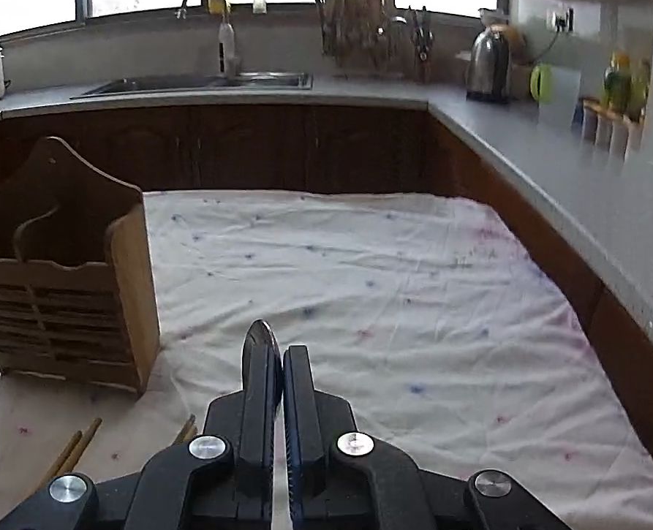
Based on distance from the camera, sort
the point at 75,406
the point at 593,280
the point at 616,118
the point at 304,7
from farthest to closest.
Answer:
1. the point at 304,7
2. the point at 616,118
3. the point at 593,280
4. the point at 75,406

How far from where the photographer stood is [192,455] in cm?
7.5

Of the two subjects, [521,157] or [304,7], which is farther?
[304,7]

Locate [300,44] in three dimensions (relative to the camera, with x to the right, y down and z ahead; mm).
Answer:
(-87, -899, 1684)

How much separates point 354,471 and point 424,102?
1.307m

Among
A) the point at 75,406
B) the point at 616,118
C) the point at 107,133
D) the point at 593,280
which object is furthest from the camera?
the point at 107,133

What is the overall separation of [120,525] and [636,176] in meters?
0.955

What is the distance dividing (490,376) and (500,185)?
0.508m

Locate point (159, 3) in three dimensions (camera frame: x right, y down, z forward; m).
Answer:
(-0.730, -1.190, 1.691)

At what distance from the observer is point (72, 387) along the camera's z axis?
31.1 centimetres

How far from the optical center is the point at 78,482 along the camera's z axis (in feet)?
0.207

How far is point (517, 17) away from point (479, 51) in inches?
27.56

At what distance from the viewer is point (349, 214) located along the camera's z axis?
60.4 cm

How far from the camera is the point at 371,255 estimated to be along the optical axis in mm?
523

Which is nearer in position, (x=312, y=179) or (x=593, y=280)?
(x=593, y=280)

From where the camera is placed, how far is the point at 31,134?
4.069 ft

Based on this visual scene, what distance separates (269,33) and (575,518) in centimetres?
185.1

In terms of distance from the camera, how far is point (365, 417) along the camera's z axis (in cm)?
31.8

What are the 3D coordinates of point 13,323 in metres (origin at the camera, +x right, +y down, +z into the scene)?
(-0.239, 0.049, 0.285)

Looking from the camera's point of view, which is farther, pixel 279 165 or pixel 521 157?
pixel 279 165

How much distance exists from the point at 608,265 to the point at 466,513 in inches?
18.63

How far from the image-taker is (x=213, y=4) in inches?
60.15

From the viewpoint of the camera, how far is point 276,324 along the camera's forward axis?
407 millimetres
